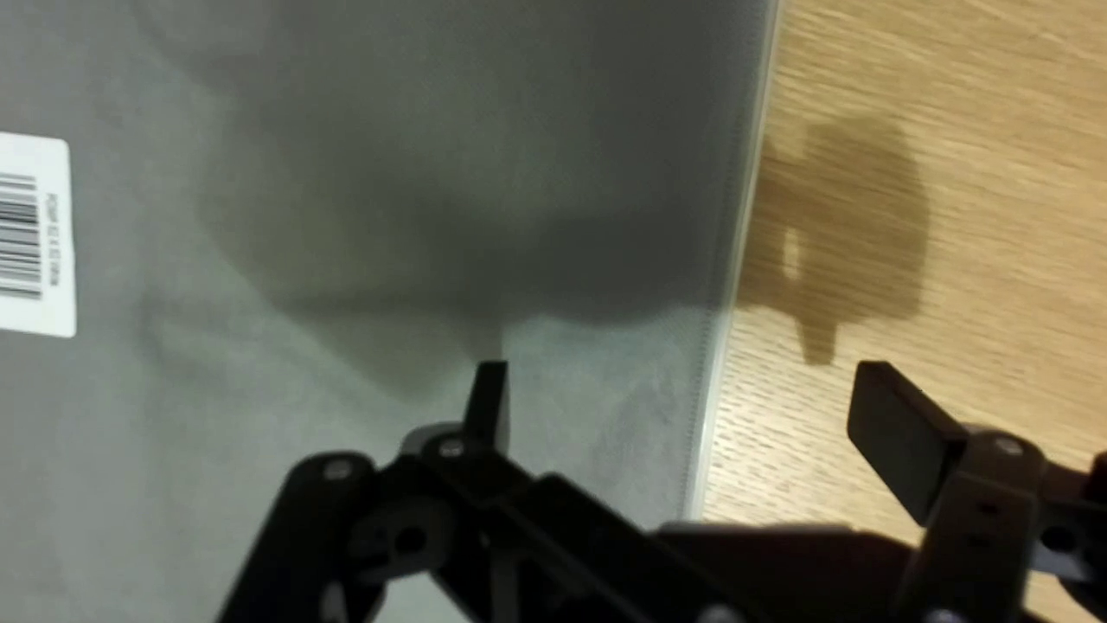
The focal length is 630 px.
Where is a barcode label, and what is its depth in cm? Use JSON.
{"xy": [36, 197], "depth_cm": 17.6}
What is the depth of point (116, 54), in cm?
16.7
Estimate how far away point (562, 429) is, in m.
0.19
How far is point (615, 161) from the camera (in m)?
0.17
